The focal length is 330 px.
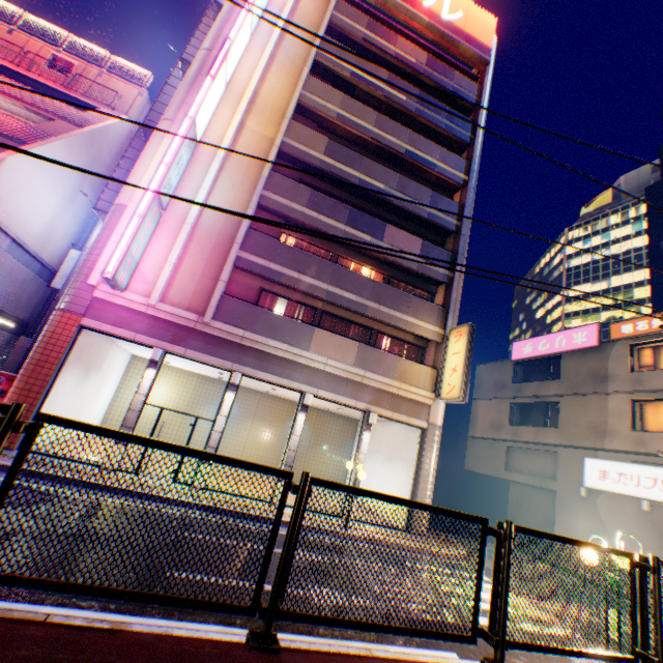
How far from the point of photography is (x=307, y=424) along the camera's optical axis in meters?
20.5

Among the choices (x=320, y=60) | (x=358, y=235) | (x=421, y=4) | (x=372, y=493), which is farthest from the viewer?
(x=421, y=4)

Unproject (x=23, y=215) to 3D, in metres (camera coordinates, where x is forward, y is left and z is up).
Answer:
(13.74, 12.78, 4.79)

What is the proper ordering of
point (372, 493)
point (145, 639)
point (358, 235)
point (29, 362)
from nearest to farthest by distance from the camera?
point (145, 639)
point (372, 493)
point (29, 362)
point (358, 235)

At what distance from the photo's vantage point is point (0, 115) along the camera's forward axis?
1395cm

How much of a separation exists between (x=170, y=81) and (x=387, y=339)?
16.5m

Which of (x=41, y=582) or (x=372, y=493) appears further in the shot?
(x=372, y=493)

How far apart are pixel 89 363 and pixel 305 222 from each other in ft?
34.8

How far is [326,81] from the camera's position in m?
18.8

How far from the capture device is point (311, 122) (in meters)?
17.8

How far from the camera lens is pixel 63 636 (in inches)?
85.7

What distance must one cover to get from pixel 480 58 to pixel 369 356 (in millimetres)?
21223

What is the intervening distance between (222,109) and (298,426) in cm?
1439

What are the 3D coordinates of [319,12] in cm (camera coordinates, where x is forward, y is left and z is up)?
(1827, 66, 1755)

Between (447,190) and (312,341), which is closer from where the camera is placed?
(312,341)

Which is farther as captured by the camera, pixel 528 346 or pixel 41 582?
pixel 528 346

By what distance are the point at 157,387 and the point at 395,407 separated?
12975 millimetres

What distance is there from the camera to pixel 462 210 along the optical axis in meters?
18.1

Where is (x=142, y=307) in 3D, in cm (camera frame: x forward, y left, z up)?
(1203, 686, 88)

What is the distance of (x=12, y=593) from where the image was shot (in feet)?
14.2

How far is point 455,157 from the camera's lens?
1889 cm

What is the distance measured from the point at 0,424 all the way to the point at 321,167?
16.0 meters

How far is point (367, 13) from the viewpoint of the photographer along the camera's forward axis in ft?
67.0
